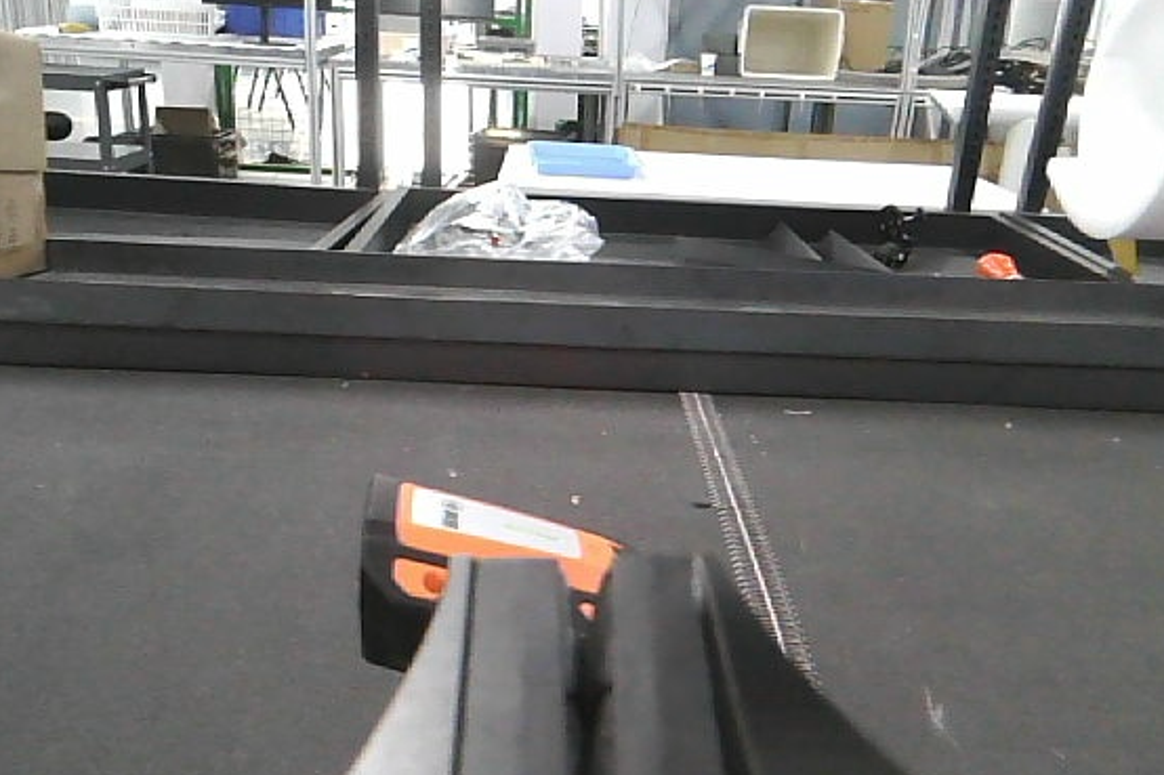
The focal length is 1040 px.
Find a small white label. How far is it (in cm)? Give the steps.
Position in the image: (446, 511)
Edges: (411, 504), (579, 542)
Span in the image = √((579 - 411)² + (542 - 504)²) = 172 px
Physical span ≈ 5.7 cm
Depth = focal length × physical span / span in the image = 1040 × 5.7 / 172 = 34.5 cm
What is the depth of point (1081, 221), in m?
1.507
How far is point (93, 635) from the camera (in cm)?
55.5
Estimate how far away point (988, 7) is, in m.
1.891
